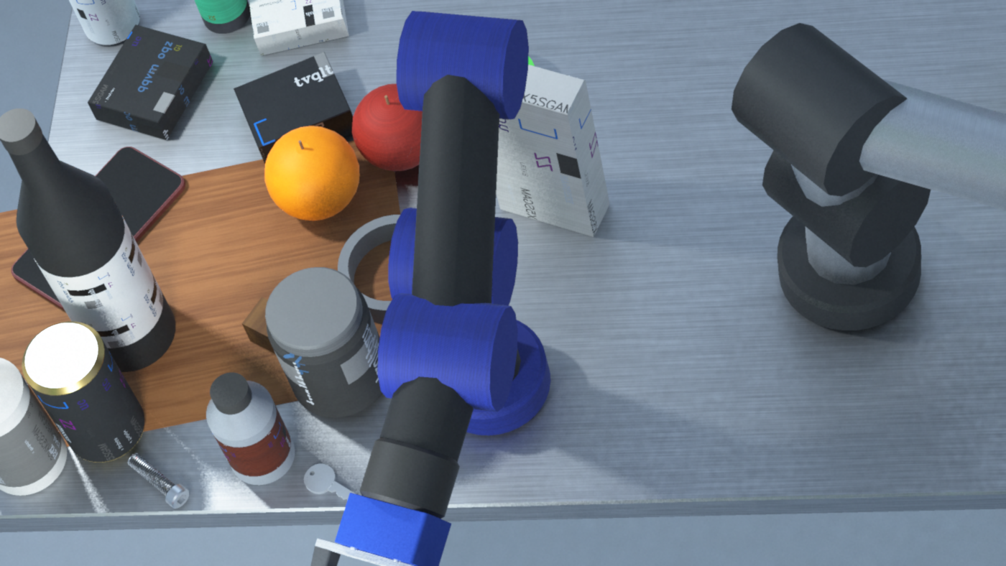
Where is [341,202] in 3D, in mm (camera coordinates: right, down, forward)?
(-135, -68, 1932)

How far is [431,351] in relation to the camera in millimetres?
1545

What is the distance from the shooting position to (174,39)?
2062mm

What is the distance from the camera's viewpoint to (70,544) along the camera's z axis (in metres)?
2.90

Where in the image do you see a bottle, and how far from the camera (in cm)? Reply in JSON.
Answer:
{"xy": [86, 248], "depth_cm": 176.6}

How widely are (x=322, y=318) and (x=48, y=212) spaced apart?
0.22 meters

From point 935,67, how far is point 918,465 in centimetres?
38.0

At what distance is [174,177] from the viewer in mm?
2005

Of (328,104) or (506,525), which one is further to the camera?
(506,525)

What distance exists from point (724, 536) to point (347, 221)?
38.15 inches

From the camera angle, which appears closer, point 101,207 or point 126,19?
point 101,207

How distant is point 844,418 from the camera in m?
1.80

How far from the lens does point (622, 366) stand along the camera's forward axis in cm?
185.0

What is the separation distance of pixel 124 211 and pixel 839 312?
24.60 inches

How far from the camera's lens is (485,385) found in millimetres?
1540

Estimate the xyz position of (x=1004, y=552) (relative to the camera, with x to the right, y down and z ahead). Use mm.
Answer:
(589, 317, 2707)

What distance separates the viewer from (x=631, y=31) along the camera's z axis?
6.647 ft

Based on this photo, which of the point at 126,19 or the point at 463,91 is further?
the point at 126,19
